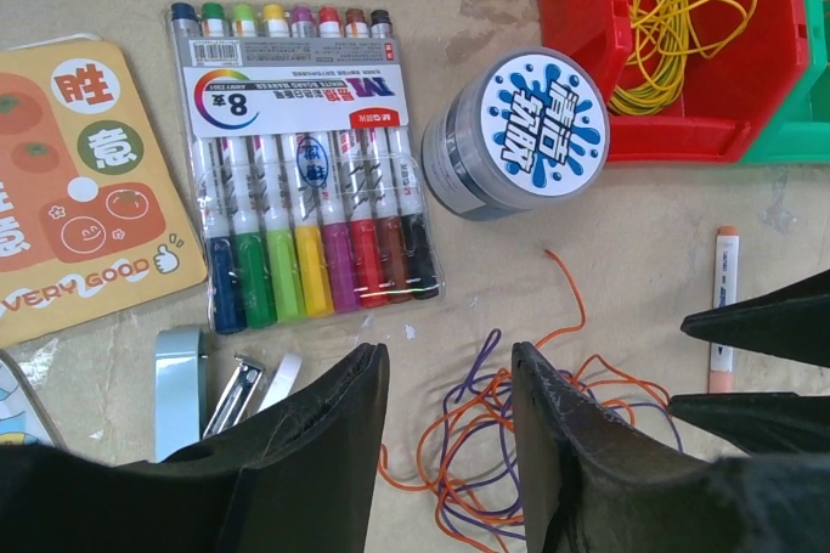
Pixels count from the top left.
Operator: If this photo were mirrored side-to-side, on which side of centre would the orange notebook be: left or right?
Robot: Right.
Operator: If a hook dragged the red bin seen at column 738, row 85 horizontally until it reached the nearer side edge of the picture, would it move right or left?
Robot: Right.
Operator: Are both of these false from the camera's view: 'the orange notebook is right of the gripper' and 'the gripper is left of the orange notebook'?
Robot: Yes.
